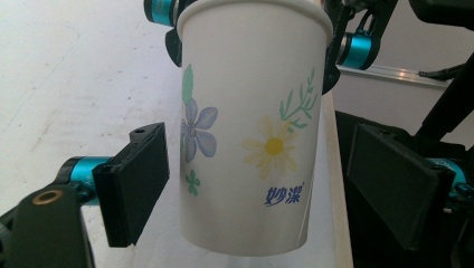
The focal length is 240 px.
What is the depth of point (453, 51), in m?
1.192
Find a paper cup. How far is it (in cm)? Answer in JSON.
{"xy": [255, 41], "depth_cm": 6.3}
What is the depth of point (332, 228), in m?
0.181
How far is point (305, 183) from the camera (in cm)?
7.4
